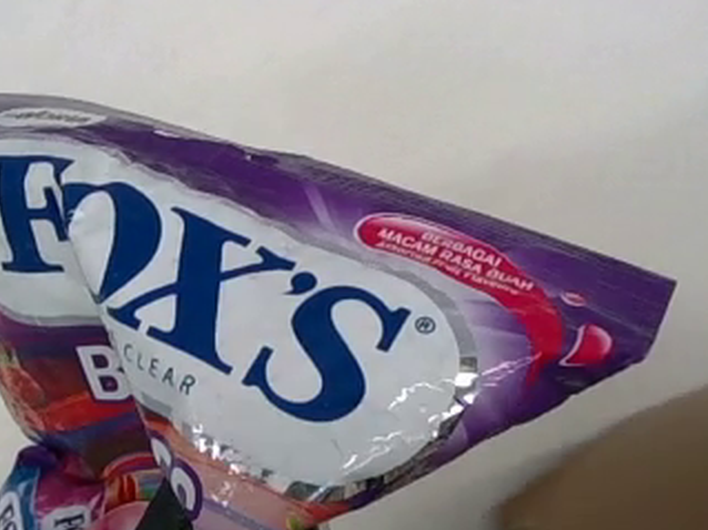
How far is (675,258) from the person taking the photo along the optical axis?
1.366 ft

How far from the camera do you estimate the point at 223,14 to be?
1.351ft

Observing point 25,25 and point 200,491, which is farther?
point 25,25

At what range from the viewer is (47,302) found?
132 millimetres

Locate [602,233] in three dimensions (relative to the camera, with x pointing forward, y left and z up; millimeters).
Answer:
(414, -115, 14)

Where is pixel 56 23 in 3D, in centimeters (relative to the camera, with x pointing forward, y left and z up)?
(40.0, 13.8, 11.2)

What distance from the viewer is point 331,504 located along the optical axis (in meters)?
0.10

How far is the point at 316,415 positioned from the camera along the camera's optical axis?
0.353 ft

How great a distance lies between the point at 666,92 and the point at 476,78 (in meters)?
0.09

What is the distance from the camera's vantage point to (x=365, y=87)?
1.357 ft

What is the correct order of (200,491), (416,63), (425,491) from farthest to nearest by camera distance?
(416,63), (425,491), (200,491)

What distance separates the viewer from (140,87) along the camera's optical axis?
0.40m

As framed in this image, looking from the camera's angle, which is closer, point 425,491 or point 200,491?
point 200,491

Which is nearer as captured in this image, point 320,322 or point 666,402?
point 320,322

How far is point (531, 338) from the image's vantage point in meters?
0.11

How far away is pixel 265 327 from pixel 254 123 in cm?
30.2

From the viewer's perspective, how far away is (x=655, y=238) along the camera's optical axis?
1.369 ft

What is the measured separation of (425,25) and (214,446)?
13.70 inches

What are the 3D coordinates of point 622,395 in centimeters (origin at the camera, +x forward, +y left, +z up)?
(39.8, -12.1, -6.0)

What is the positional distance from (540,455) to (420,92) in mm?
177

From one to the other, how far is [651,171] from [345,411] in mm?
352

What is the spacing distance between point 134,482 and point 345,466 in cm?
5.7

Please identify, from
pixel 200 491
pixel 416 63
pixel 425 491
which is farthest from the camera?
pixel 416 63
